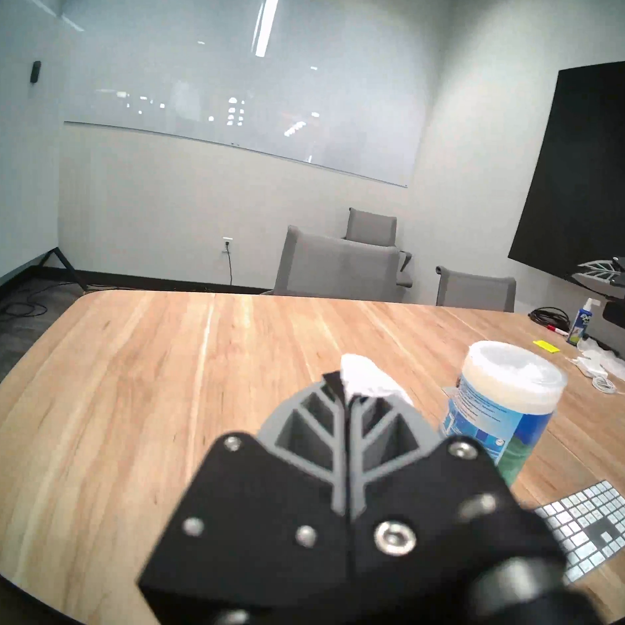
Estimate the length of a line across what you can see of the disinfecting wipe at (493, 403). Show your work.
Physical size ≈ 9.6 cm
Opposite edges: (459, 383), (542, 431)
Size in pixels = √((542 − 459)² + (431 − 383)²) = 96 px
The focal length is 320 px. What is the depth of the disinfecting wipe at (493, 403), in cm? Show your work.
Distance from the camera = focal length × physical size ÷ size in pixels = 320 × 9.6 ÷ 96 = 32.0 cm
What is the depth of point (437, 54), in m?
2.534
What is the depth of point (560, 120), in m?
1.335
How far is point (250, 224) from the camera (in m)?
2.609
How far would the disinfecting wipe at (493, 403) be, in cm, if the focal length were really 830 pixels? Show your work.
Distance from the camera = focal length × physical size ÷ size in pixels = 830 × 9.6 ÷ 96 = 83.0 cm
